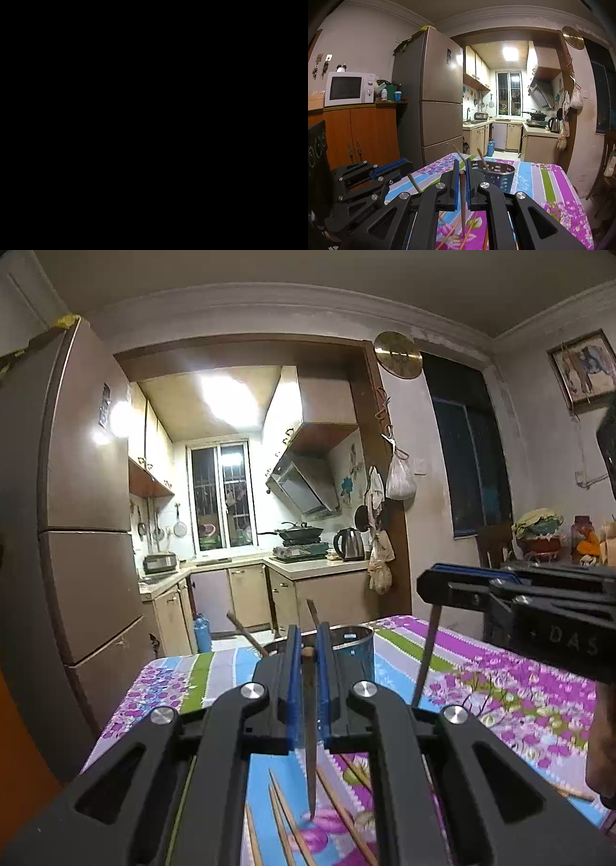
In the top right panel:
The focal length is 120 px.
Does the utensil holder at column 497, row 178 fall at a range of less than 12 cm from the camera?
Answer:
No.
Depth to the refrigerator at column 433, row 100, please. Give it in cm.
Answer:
89.5 cm.
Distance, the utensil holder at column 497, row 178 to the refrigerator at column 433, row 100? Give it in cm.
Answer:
77.5 cm.
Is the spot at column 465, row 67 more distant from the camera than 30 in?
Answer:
Yes.
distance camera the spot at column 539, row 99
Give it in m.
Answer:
2.019 m.
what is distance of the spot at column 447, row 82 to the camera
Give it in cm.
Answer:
100.6 cm.
